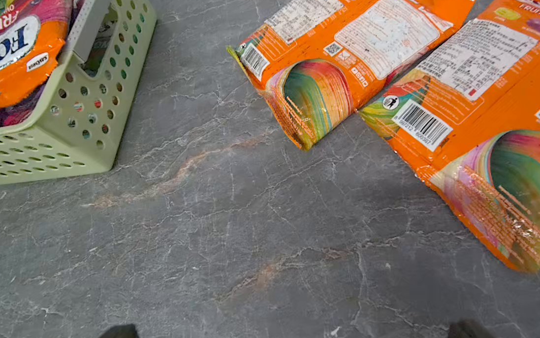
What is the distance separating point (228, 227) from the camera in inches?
9.87

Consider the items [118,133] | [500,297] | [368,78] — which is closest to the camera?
[500,297]

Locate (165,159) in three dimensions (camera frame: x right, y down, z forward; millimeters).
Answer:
(-92, -9, 301)

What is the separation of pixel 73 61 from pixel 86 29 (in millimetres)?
28

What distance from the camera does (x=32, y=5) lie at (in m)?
0.290

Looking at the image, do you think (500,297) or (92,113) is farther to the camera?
(92,113)

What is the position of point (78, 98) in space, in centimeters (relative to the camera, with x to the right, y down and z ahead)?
(-15.3, -5.3, 27.7)

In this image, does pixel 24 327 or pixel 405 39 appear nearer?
pixel 405 39

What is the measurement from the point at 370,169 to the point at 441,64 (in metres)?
0.086

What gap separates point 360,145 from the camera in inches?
9.60

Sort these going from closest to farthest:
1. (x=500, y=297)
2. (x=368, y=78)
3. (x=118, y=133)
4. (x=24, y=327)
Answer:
1. (x=500, y=297)
2. (x=368, y=78)
3. (x=24, y=327)
4. (x=118, y=133)

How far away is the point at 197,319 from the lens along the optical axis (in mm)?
229

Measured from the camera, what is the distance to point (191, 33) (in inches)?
14.48

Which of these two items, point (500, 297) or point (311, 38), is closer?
point (500, 297)

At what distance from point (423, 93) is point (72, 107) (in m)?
0.267

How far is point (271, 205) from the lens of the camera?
0.811ft

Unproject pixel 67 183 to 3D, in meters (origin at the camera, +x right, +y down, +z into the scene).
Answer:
(-0.191, 0.012, 0.329)

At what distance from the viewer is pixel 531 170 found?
0.587 ft

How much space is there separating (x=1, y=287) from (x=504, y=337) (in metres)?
0.374

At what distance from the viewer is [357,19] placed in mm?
272

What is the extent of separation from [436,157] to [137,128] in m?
0.267

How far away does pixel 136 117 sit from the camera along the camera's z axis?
33.7 cm

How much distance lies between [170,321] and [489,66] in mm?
269
